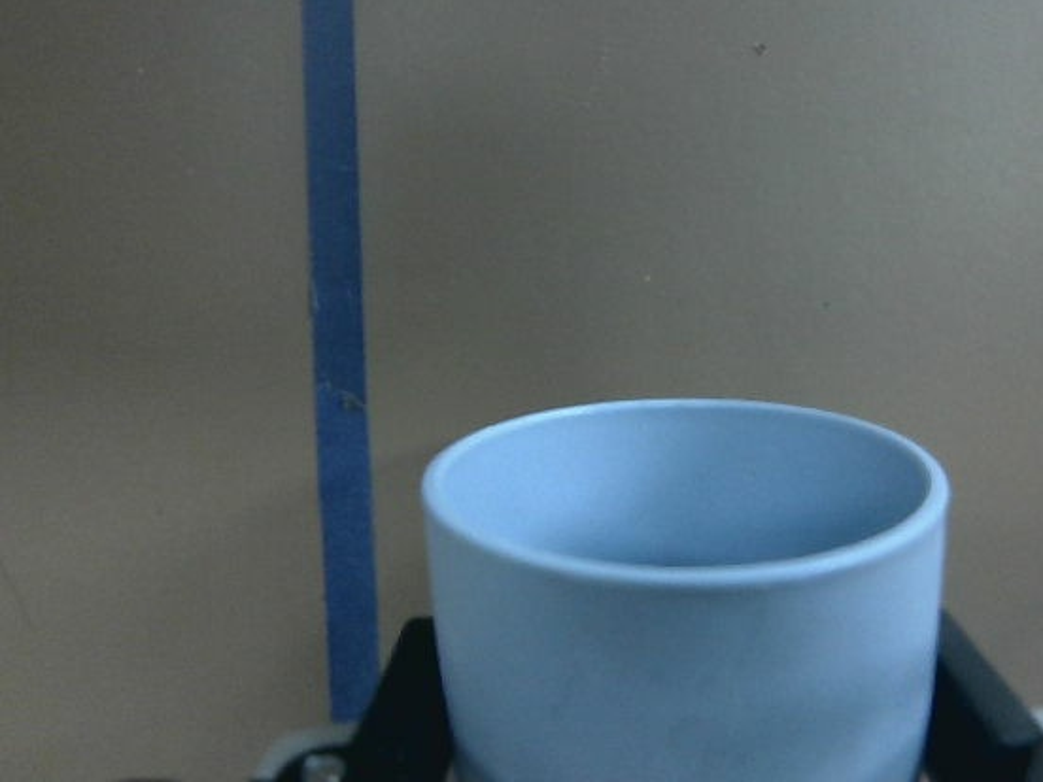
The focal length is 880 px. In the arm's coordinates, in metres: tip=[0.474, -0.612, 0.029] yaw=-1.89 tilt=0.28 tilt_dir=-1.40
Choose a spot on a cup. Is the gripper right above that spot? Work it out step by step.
Cup: at (686, 592)
Spot straight below the gripper: (673, 647)
Gap right in the image ~ -0.017 m
Gap up in the image ~ 0.026 m
Image right, in the arm's axes = (cos(yaw), sin(yaw)) = (cos(-1.89), sin(-1.89)) = (-0.314, -0.949)
Image up, in the arm's axes = (-sin(yaw), cos(yaw)) = (0.949, -0.314)
Move = gap right * image right + gap up * image up = -0.017 * (-0.314, -0.949) + 0.026 * (0.949, -0.314) = (0.030, 0.008) m
Goal = tip + move = (0.474, -0.612) + (0.030, 0.008) = (0.504, -0.604) m
Distance to move = sqrt(0.030**2 + 0.008**2) = 0.031 m
Lined up (within 0.02 m)? 0.031 >= 0.02, so no
